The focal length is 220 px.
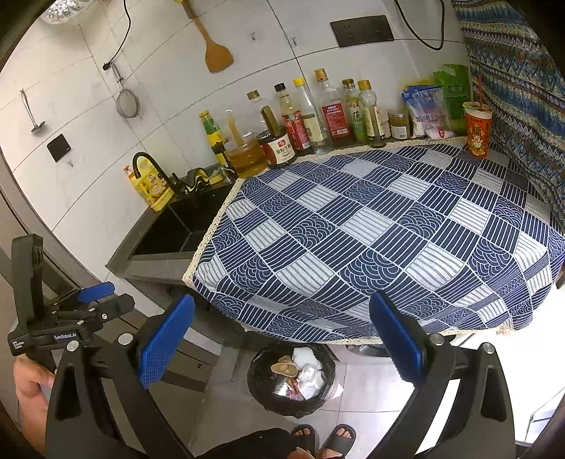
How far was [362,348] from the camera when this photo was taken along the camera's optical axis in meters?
0.595

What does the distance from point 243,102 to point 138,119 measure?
53.0cm

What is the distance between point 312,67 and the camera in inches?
19.44

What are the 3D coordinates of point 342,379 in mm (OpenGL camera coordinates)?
(308, -710, -861)

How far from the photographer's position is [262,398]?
0.506 meters

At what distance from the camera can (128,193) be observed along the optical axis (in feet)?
2.516

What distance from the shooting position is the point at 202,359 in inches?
41.36

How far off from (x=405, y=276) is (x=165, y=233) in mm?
897

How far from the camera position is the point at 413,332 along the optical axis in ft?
0.246

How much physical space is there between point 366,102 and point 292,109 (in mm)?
218

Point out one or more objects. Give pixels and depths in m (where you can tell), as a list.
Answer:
- black bag (260, 392): 0.524 m
- blue checked cloth (388, 230): 0.345 m
- straw (480, 93)

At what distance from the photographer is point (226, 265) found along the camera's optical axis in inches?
17.31

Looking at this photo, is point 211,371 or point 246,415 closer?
point 246,415

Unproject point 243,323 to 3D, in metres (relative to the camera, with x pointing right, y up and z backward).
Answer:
(-0.090, -0.221, -0.504)

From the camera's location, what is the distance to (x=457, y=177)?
13.74 inches

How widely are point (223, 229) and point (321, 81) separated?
19.43 inches

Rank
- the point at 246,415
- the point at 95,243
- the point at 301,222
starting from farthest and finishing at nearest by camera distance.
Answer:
the point at 246,415 > the point at 95,243 > the point at 301,222

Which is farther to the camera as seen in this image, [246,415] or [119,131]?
[246,415]
